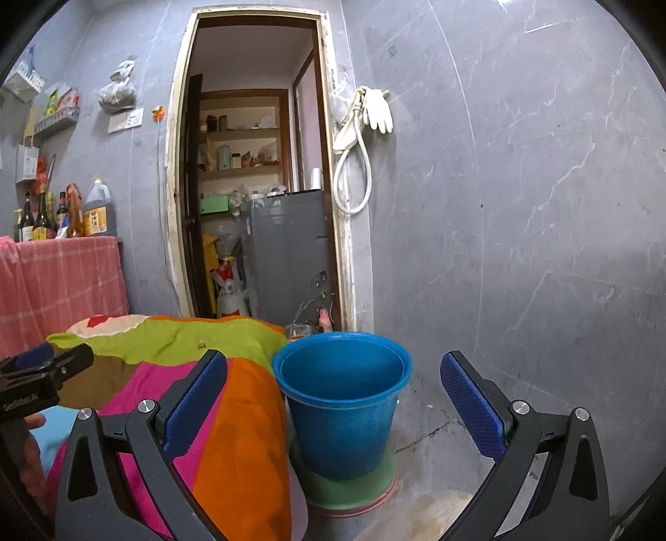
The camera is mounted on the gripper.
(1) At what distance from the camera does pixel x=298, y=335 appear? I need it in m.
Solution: 1.332 m
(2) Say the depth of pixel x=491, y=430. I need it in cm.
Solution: 6.2 cm
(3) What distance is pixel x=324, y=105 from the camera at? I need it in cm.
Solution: 102.7 cm
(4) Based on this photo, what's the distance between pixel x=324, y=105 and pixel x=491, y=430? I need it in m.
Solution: 1.307 m
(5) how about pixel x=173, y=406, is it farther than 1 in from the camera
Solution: yes
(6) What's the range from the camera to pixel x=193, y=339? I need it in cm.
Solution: 46.1 cm
